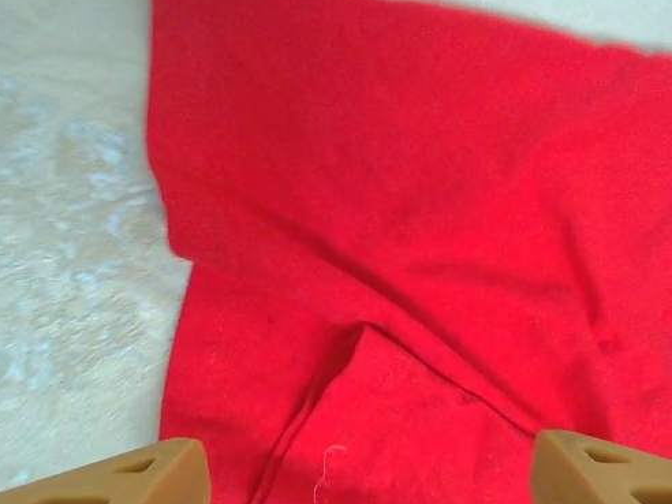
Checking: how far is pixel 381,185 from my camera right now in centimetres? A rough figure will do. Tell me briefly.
20 centimeters.

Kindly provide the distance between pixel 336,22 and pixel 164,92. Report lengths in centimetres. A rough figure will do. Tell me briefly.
That's roughly 7 centimeters.

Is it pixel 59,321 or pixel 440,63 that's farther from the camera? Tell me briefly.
Pixel 440,63 is further.

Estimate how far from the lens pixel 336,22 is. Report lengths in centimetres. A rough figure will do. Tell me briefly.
Pixel 336,22 sits about 20 centimeters away.

